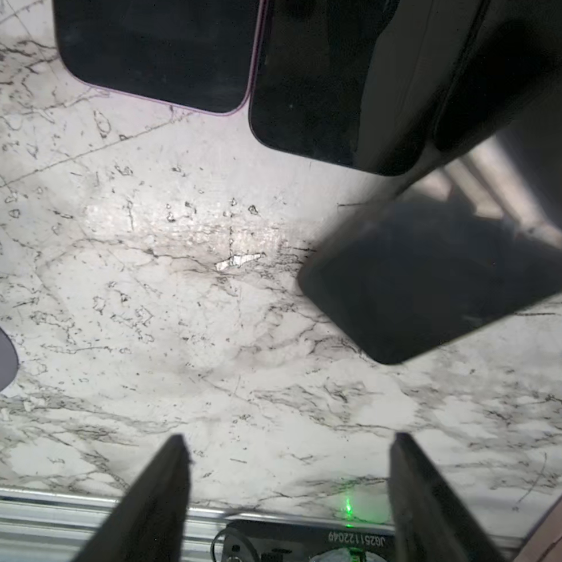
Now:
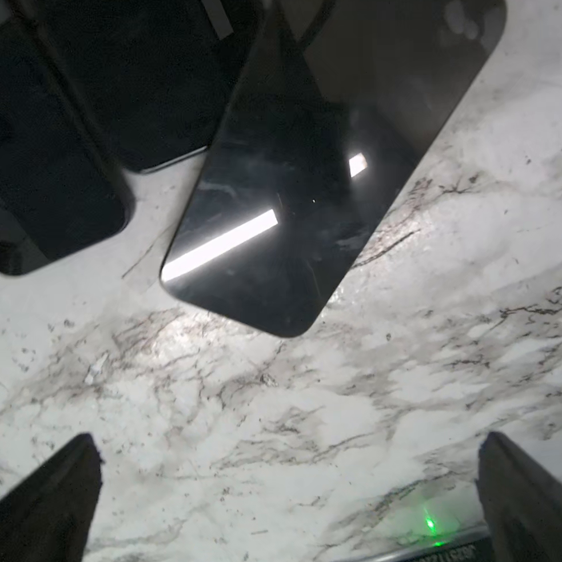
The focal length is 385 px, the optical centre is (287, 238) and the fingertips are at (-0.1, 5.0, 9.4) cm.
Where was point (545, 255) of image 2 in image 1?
out of view
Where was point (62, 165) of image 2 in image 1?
[420, 92]
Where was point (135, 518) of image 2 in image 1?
[140, 399]
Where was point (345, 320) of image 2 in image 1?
[458, 343]
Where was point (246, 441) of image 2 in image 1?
[300, 387]
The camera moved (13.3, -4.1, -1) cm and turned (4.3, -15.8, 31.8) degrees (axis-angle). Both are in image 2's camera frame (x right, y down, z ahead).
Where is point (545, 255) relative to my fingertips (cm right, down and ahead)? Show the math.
Same point in image 1: out of view, so can't triangulate
Depth by eye ≈ 16.7 cm
Right of the camera = (x − centre x) × depth ÷ focal length = (545 − 287) × 16.7 ÷ 385 = 11.2 cm
Down from the camera = (y − centre y) × depth ÷ focal length = (255 − 238) × 16.7 ÷ 385 = 0.7 cm
Offset = (right, down, depth) − fingertips = (11.2, 0.7, 16.7) − (-0.1, 5.0, 9.4) = (11.3, -4.3, 7.3) cm
Between the fingers? no
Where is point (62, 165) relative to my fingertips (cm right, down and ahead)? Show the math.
Same point in image 1: (420, 92)
Lens distortion: small
Corrected for the turn = (420, 92) rotated by (-4.3, 15.8, -31.8) degrees = (438, 28)
Parallax in x = 438 − 62 = 376 px
Pixels from centre = 438 − 287 = 151 px
Depth = (focal length × move right − pixels from centre × move ahead) ÷ parallax = (385 × 13.3 − 151 × (-1)) ÷ 376 = (5120.5 − (-151)) ÷ 376 = 5271.5 ÷ 376 = 14.0 cm
Right of the camera ≈ -8.2 cm
Down from the camera ≈ -2.5 cm
Offset = (right, down, depth) − fingertips = (-8.2, -2.5, 14.0) − (-0.1, 5.0, 9.4) = (-8.1, -7.5, 4.6) cm
Between the fingers? no
